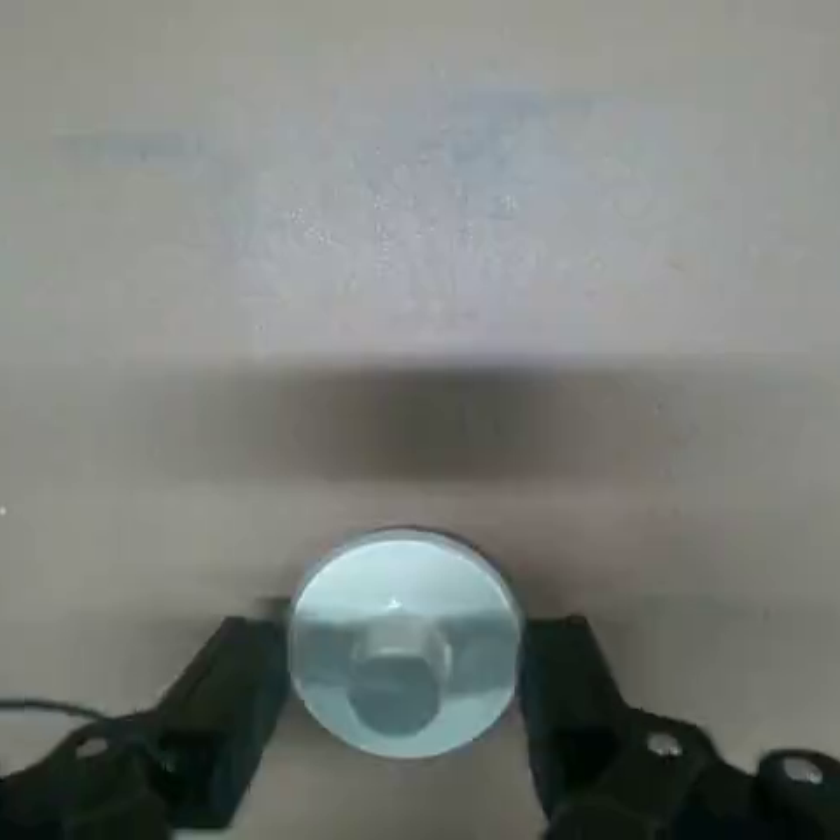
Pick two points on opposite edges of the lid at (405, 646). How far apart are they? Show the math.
True size ≈ 5.8 cm
Endpoints: (405, 529), (405, 756)
Size in the image = 756 - 529 = 227 px
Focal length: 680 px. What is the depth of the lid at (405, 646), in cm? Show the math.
Distance from the camera = focal length · true size / size in the image = 680 · 5.8 / 227 = 17.4 cm
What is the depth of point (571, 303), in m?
0.167
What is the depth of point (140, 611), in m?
0.180
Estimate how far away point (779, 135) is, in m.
0.161
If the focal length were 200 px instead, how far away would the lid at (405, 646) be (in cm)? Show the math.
Distance from the camera = focal length · true size / size in the image = 200 · 5.8 / 227 = 5.1 cm
